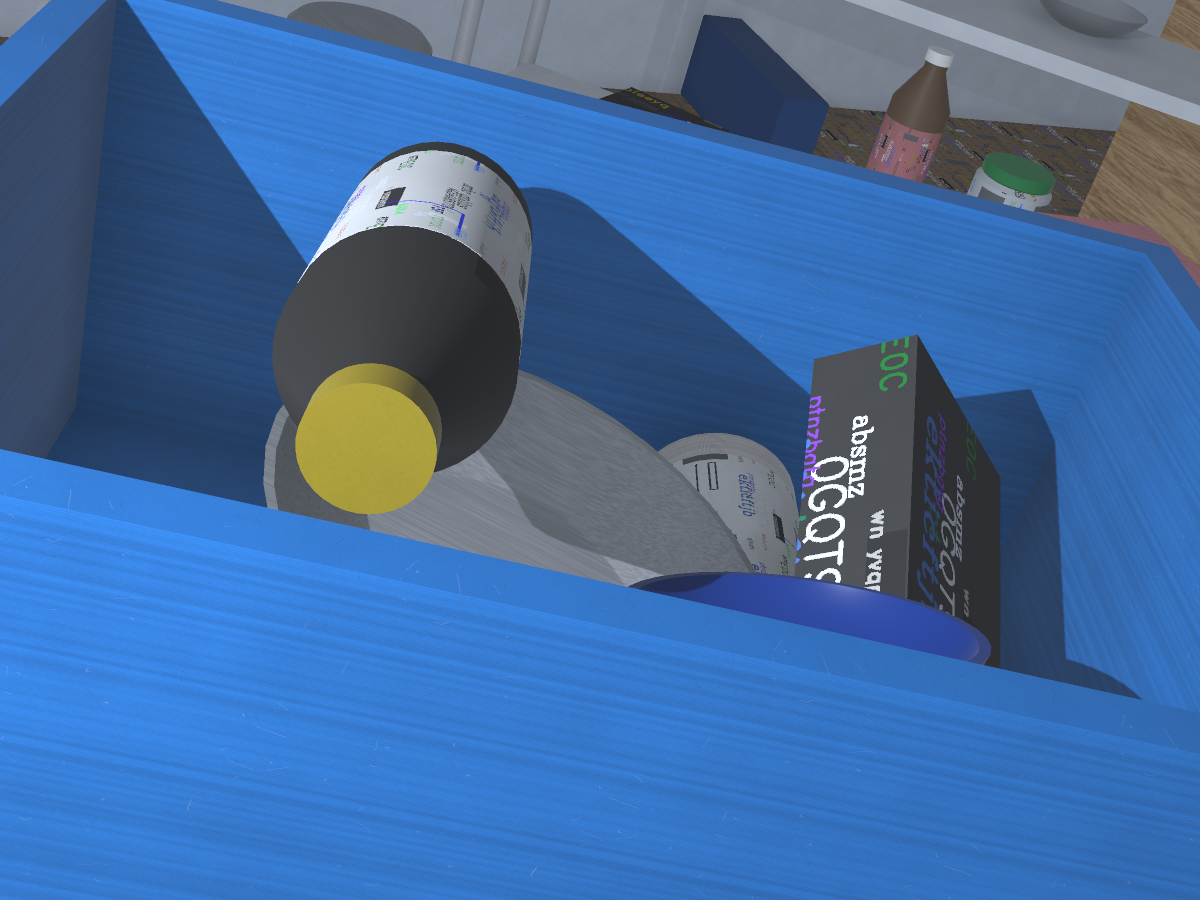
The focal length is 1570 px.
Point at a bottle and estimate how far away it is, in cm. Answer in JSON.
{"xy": [406, 326], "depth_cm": 35.6}
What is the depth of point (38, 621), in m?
0.303
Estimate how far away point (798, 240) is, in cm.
56.9
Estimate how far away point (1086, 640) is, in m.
0.547
